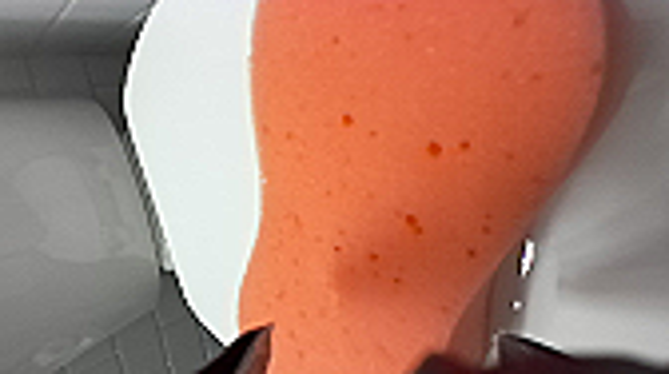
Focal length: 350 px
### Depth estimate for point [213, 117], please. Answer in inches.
11.1 inches.

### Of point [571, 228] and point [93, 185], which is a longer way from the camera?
Point [93, 185].

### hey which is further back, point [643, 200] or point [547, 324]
Point [547, 324].

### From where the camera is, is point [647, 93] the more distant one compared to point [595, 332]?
No.

